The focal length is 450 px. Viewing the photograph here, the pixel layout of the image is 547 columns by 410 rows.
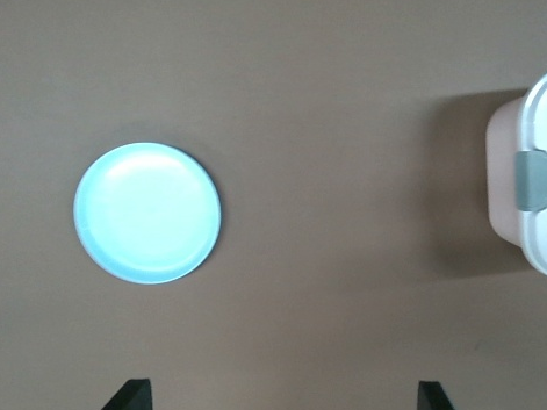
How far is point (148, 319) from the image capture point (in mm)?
636

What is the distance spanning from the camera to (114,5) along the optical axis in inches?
23.40

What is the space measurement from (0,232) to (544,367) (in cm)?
80.5

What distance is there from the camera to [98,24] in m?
0.597

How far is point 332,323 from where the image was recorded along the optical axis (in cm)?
63.5

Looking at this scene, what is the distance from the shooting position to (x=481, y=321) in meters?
0.633

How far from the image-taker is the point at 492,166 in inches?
22.46

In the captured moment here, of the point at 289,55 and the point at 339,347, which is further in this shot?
the point at 339,347

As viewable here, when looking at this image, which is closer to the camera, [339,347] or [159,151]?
[159,151]

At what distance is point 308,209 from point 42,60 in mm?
386

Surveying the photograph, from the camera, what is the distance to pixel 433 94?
601mm

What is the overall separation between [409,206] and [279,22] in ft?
0.976

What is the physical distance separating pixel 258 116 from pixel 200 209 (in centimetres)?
14.5

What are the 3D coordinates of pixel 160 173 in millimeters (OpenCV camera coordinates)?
(-146, -40, 607)

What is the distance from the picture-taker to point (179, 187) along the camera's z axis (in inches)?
23.99

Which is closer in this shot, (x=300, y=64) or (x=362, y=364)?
(x=300, y=64)

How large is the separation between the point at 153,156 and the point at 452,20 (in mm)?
430

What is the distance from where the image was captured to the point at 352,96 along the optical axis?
0.602 m

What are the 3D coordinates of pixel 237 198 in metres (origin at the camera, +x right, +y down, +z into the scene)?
(-0.047, -0.008, 0.618)

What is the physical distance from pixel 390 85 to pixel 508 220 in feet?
0.767

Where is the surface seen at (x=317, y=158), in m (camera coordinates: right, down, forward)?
(0.060, -0.062, 0.611)
